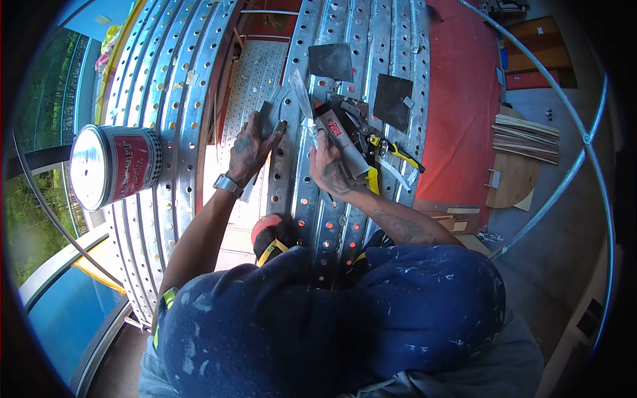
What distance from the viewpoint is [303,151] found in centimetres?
44.5

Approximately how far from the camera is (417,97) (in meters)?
0.452

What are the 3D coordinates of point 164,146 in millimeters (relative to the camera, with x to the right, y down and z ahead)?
(-384, -125, 385)

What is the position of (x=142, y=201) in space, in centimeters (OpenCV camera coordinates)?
(-48.3, 1.2, 40.0)

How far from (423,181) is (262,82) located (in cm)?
323.1

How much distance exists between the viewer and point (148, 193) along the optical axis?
0.398 meters

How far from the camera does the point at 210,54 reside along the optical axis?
1.154ft

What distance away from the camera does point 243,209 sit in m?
1.822

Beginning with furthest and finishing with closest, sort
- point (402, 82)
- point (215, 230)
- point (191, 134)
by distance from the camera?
1. point (402, 82)
2. point (191, 134)
3. point (215, 230)

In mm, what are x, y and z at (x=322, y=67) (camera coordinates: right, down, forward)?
(7, -298, 400)

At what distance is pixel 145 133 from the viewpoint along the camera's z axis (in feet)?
1.082

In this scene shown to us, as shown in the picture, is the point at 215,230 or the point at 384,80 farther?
the point at 384,80

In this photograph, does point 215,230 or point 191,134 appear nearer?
point 215,230

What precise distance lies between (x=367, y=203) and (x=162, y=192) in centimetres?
48.8

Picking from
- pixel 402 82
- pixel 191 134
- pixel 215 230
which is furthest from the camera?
pixel 402 82

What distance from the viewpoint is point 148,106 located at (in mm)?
349

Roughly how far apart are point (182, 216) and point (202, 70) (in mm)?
367

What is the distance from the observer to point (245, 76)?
1.554 m

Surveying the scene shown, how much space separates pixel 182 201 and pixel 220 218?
208 millimetres

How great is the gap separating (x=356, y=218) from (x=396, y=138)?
0.738 feet

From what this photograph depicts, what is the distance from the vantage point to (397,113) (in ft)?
1.479

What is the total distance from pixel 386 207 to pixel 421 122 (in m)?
0.299
